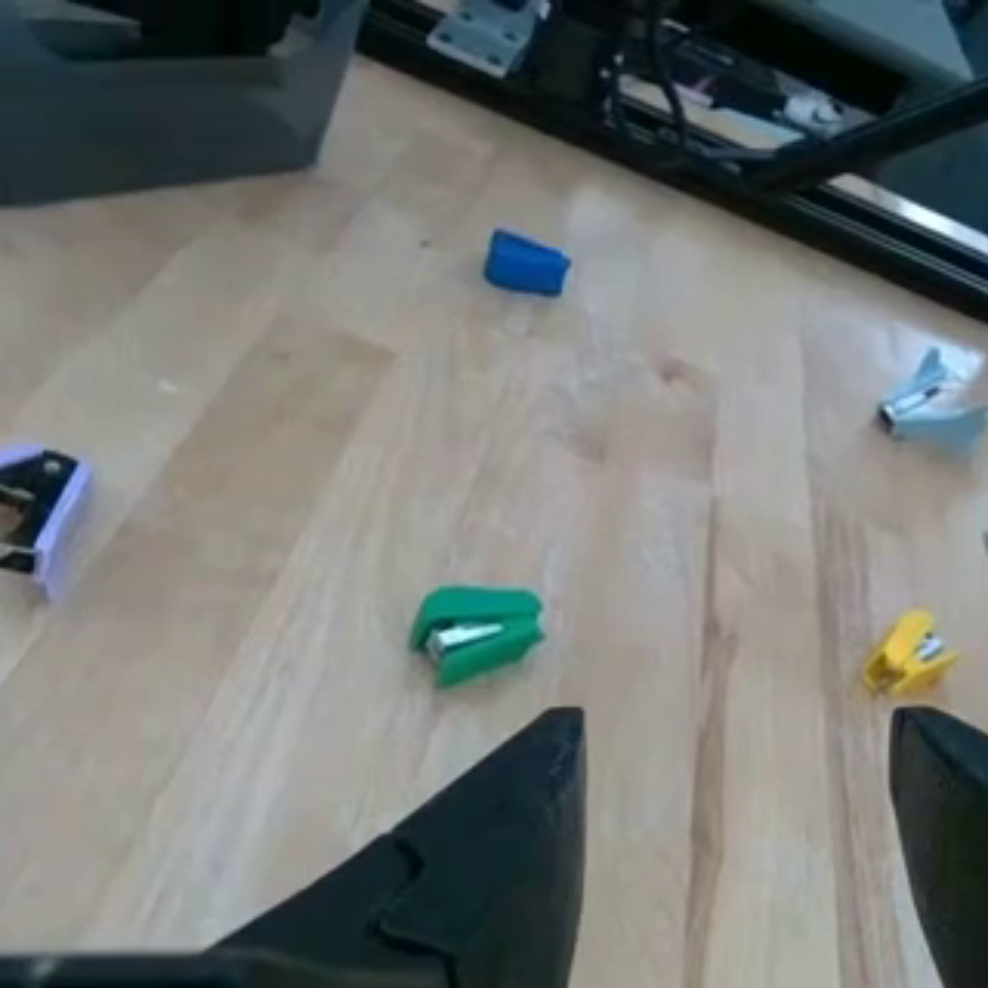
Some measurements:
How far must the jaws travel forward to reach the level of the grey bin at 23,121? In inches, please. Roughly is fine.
Looks like 11 in.
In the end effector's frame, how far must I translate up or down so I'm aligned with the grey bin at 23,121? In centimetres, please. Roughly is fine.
You'd move 8 cm up.
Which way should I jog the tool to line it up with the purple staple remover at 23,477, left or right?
Left, no doubt.
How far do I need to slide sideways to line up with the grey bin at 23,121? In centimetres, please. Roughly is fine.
Just about 23 cm to the left.
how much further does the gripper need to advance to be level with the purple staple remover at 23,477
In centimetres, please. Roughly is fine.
Roughly 17 cm.
